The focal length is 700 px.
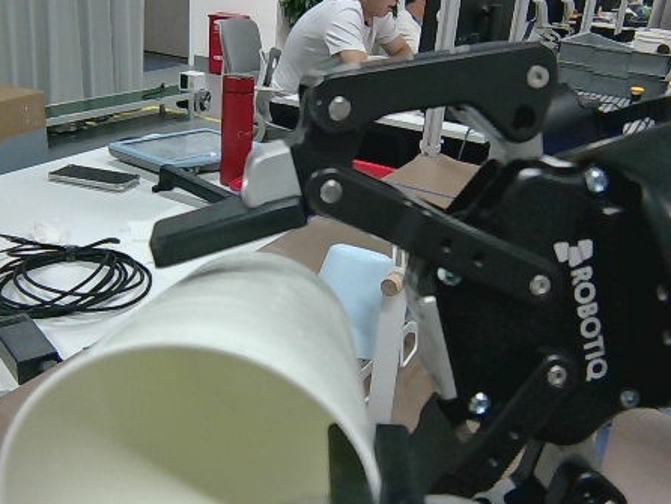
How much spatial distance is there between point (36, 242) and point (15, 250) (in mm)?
31

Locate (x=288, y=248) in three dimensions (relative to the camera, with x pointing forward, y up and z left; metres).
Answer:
(0.978, 0.004, 0.067)

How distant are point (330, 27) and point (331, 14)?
56mm

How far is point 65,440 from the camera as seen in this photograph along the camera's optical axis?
156 mm

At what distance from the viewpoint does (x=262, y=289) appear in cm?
16.9

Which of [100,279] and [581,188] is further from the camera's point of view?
[100,279]

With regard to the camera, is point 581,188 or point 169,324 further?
point 581,188

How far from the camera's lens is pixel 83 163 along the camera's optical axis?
145.1 cm

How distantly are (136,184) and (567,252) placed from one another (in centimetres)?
128.0

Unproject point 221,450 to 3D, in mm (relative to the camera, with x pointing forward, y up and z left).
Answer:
(184, -52, 30)

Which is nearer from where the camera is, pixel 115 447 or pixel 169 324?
pixel 169 324

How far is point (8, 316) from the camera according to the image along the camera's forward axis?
2.745 feet

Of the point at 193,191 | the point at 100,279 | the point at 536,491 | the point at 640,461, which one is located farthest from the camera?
the point at 193,191

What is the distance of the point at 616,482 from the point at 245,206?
0.542 m

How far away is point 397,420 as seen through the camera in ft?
2.116

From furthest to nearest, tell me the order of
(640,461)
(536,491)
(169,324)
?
1. (640,461)
2. (536,491)
3. (169,324)

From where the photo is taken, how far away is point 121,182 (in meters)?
1.352

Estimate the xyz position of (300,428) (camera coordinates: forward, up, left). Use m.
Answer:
(0.191, -0.047, 0.010)

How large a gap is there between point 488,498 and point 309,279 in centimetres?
8.2

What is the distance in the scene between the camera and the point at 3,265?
38.48 inches

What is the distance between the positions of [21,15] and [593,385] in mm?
4274

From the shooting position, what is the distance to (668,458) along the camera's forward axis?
0.635 meters

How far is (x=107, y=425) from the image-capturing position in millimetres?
166
